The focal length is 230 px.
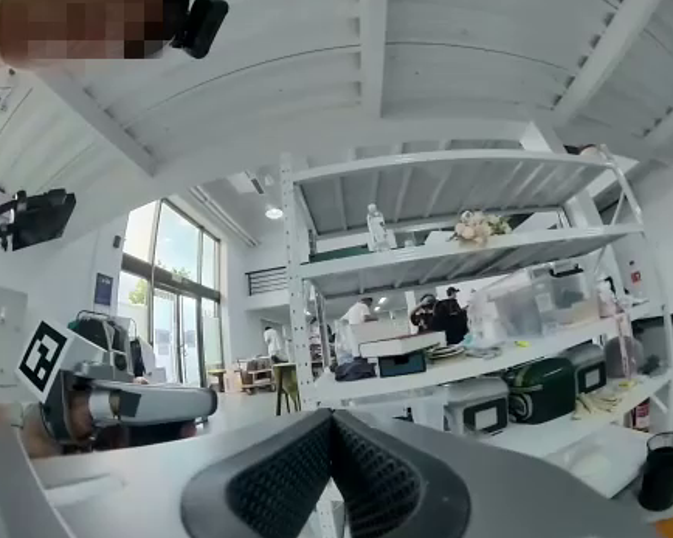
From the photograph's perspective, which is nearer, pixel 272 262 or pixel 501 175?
pixel 501 175

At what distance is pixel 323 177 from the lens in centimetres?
97.0

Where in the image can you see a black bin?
(662, 467)

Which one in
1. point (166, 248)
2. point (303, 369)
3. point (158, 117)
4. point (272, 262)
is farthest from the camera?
point (272, 262)

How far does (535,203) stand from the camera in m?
1.40

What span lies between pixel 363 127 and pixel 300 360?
1729 millimetres

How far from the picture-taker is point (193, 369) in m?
4.56

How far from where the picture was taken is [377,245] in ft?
2.86

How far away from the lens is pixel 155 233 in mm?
4213

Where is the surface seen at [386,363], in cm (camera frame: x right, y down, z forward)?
(16.3, 30.1, 70.3)

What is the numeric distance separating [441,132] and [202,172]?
76.68 inches

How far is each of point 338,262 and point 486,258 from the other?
0.76 m

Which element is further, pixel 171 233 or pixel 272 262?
pixel 272 262

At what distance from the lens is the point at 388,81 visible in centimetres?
152.6

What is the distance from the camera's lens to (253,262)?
653.4 centimetres

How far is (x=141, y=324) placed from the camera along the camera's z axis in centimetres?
358.9

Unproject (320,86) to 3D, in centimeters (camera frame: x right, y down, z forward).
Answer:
(-11.5, -135.5, 152.7)

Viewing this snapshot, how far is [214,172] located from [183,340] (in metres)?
4.35
